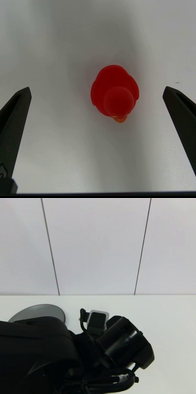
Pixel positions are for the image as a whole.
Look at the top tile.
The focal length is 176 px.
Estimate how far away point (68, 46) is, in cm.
19.3
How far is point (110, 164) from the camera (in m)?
0.188
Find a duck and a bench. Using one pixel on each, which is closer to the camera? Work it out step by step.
Duck: at (114, 92), depth ≈ 15.5 cm
Bench: at (62, 152), depth ≈ 19.0 cm
Comparison: 15.5 < 19.0
Closer to the camera: duck
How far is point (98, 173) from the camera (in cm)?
18.8
